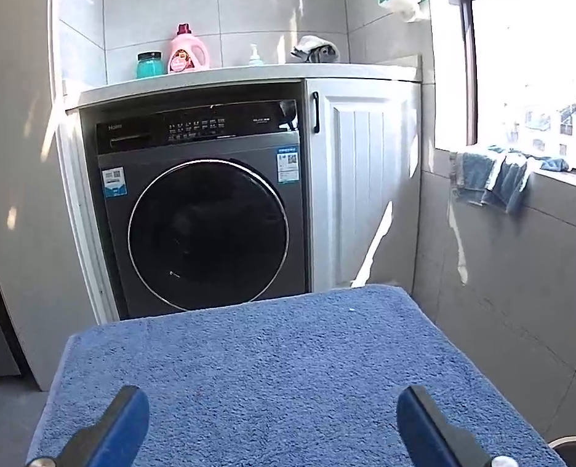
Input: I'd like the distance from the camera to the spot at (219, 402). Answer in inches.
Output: The depth is 16.4 in.
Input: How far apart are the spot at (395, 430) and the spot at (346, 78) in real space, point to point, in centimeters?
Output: ~101.0 cm
